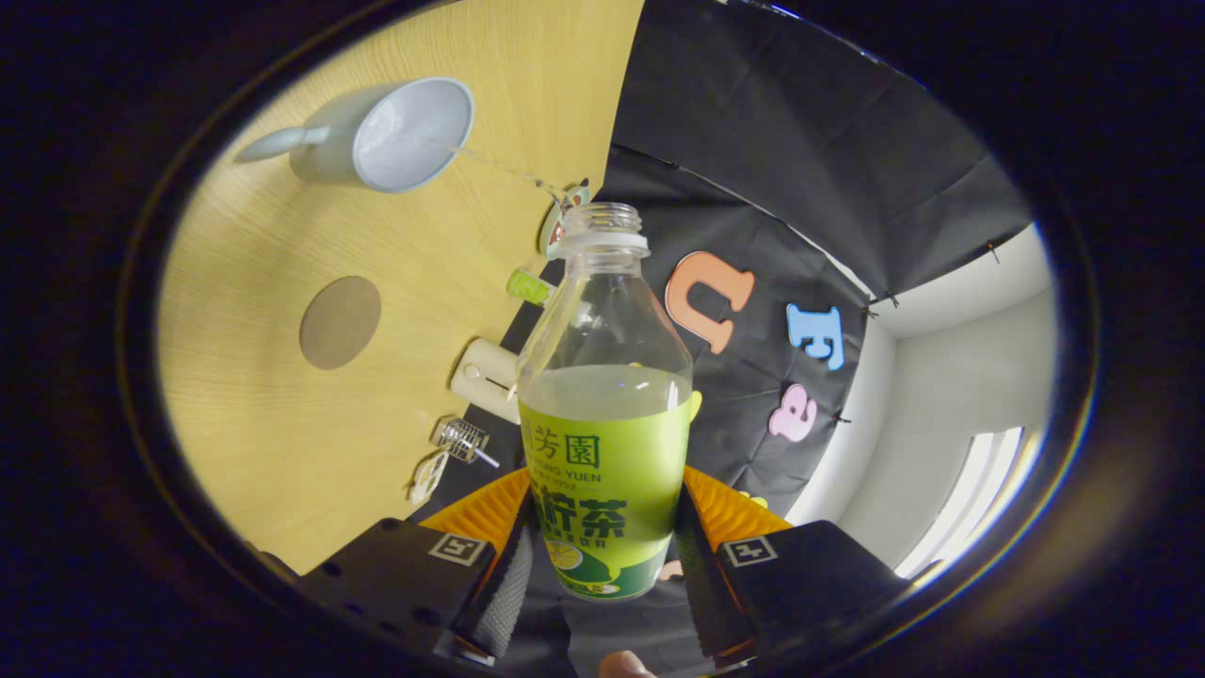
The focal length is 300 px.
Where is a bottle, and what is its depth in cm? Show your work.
Pixel: (604, 359)
Edges: (519, 402), (688, 402)
Span in pixels = 688 - 519 = 169 px
Physical span ≈ 5.5 cm
Depth = focal length · physical span / span in pixels = 300 · 5.5 / 169 = 9.8 cm
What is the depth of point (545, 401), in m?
0.089
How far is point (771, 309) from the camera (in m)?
1.009
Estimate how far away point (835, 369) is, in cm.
105.1
